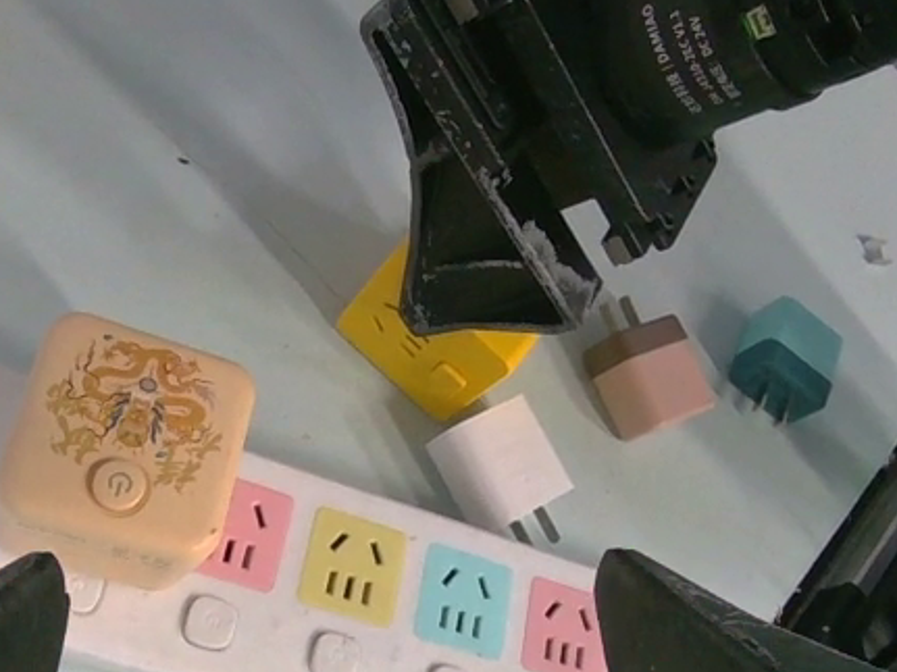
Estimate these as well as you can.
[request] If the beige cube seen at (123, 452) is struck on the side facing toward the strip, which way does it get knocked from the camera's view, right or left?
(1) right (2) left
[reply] (2)
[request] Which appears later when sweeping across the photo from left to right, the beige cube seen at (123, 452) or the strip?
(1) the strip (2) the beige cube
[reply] (1)
